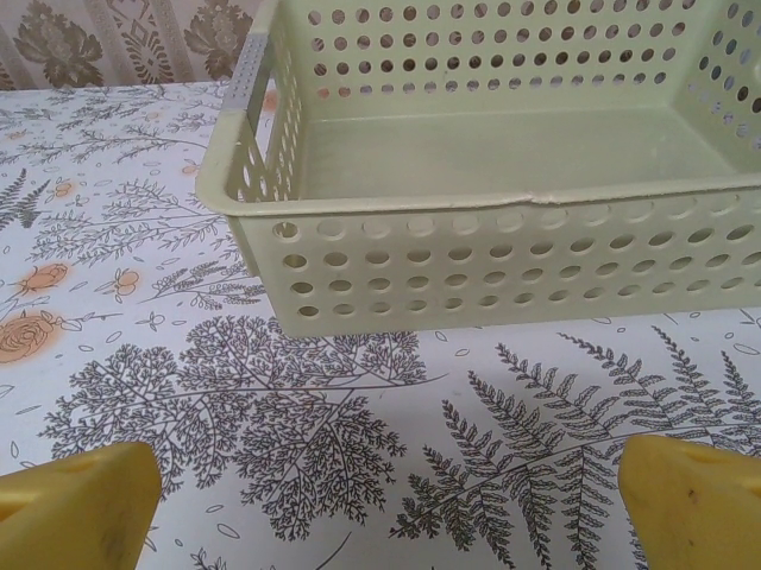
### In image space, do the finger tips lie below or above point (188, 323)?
Below.

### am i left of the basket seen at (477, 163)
Yes.

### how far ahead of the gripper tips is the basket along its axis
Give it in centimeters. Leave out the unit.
22

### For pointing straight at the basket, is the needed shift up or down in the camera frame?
up

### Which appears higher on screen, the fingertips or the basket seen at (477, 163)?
The basket seen at (477, 163).

